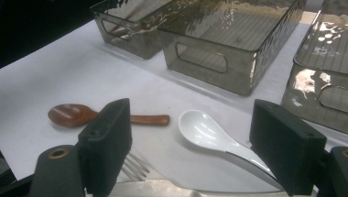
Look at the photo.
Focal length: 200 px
* **dist the table knife located at (198, 194) to the white spoon located at (203, 129) (centimetres):** 7
* **the table knife located at (198, 194) distance from lens (centimetres):** 19
* **nearer item, the fork located at (137, 167) vs the wooden spoon located at (71, 113):** fork
* **the surface at (121, 191) depth (from camera) (centimetres):** 21
* **nearer the camera, the surface at (123, 135) or the white spoon located at (203, 129):** surface at (123, 135)
* **lens-to-surface at (205, 31) distance (centimetres):** 41
